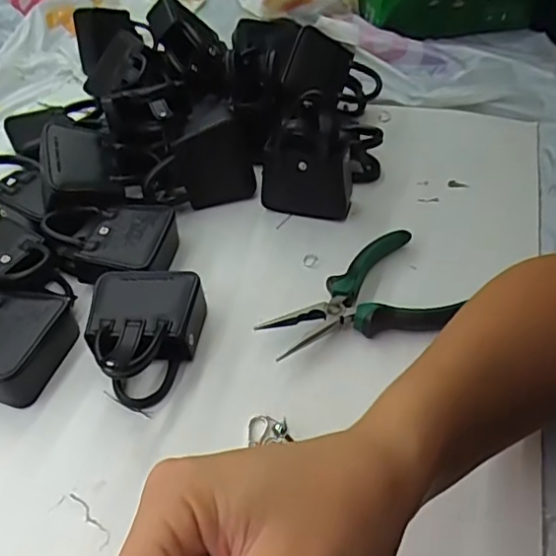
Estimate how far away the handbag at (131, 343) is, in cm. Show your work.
Opposite edges: (145, 271), (145, 409)
True size across the line of sight ≈ 9.5 cm
Size in pixels = 409 - 271 = 138 px
Focal length ≈ 580 px
Distance from the camera = focal length · true size / size in pixels = 580 · 9.5 / 138 = 39.9 cm
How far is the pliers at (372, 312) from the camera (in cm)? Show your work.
Opposite edges: (260, 330), (400, 230)
True size across the line of sight ≈ 12.7 cm
Size in pixels = √((400 - 260)² + (330 - 230)²) = 172 px
Distance from the camera = focal length · true size / size in pixels = 580 · 12.7 / 172 = 42.8 cm
